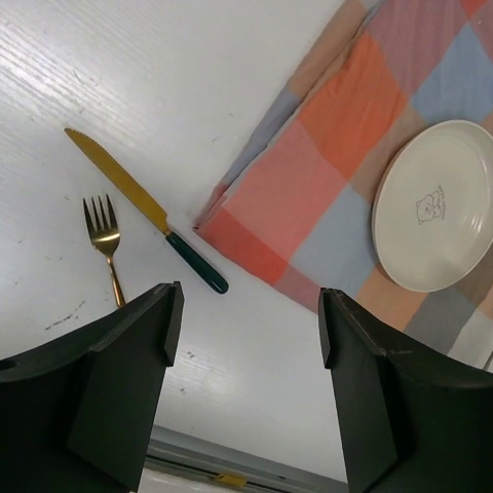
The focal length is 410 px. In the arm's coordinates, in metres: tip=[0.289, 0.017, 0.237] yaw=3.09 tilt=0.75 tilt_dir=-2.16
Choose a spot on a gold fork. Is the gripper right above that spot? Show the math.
Gold fork: at (105, 235)
Where the gripper would land: (145, 207)
Gap right in the picture ≈ -0.035 m
Gap up in the picture ≈ -0.022 m
Picture right, in the arm's axes = (cos(yaw), sin(yaw)) = (cos(3.09), sin(3.09)) = (-0.999, 0.052)
Picture up, in the arm's axes = (-sin(yaw), cos(yaw)) = (-0.052, -0.999)
Move = gap right · picture right + gap up · picture up = -0.035 · (-0.999, 0.052) + (-0.022) · (-0.052, -0.999) = (0.036, 0.020) m
Goal = tip + move = (0.289, 0.017) + (0.036, 0.020) = (0.325, 0.037) m
Length of the move = √(0.036² + 0.020²) = 0.041 m
Lined up (within 0.02 m)? 0.041 ≥ 0.02, so no
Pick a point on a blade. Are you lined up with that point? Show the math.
Blade: at (114, 172)
Where the gripper would land: (145, 207)
Gap right in the picture ≈ -0.024 m
Gap up in the picture ≈ 0.031 m
Picture right, in the arm's axes = (cos(yaw), sin(yaw)) = (cos(3.09), sin(3.09)) = (-0.999, 0.052)
Picture up, in the arm's axes = (-sin(yaw), cos(yaw)) = (-0.052, -0.999)
Move = gap right · picture right + gap up · picture up = -0.024 · (-0.999, 0.052) + 0.031 · (-0.052, -0.999) = (0.022, -0.032) m
Goal = tip + move = (0.289, 0.017) + (0.022, -0.032) = (0.311, -0.015) m
Length of the move = √(0.022² + (-0.032)²) = 0.039 m
Lined up (within 0.02 m)? 0.039 ≥ 0.02, so no
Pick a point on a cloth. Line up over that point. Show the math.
Cloth: at (394, 67)
Where the gripper would land: (145, 207)
Gap right in the picture ≈ 0.241 m
Gap up in the picture ≈ 0.127 m
Picture right, in the arm's axes = (cos(yaw), sin(yaw)) = (cos(3.09), sin(3.09)) = (-0.999, 0.052)
Picture up, in the arm's axes = (-sin(yaw), cos(yaw)) = (-0.052, -0.999)
Move = gap right · picture right + gap up · picture up = 0.241 · (-0.999, 0.052) + 0.127 · (-0.052, -0.999) = (-0.247, -0.114) m
Goal = tip + move = (0.289, 0.017) + (-0.247, -0.114) = (0.042, -0.097) m
Length of the move = √((-0.247)² + (-0.114)²) = 0.272 m
Already lined up (within 0.02 m)? 0.272 ≥ 0.02, so no
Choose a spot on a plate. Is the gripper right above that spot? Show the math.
Plate: at (443, 190)
Where the gripper would land: (145, 207)
Gap right in the picture ≈ 0.338 m
Gap up in the picture ≈ 0.001 m
Picture right, in the arm's axes = (cos(yaw), sin(yaw)) = (cos(3.09), sin(3.09)) = (-0.999, 0.052)
Picture up, in the arm's axes = (-sin(yaw), cos(yaw)) = (-0.052, -0.999)
Move = gap right · picture right + gap up · picture up = 0.338 · (-0.999, 0.052) + 0.001 · (-0.052, -0.999) = (-0.338, 0.017) m
Goal = tip + move = (0.289, 0.017) + (-0.338, 0.017) = (-0.049, 0.034) m
Length of the move = √((-0.338)² + 0.017²) = 0.338 m
Lined up (within 0.02 m)? 0.338 ≥ 0.02, so no
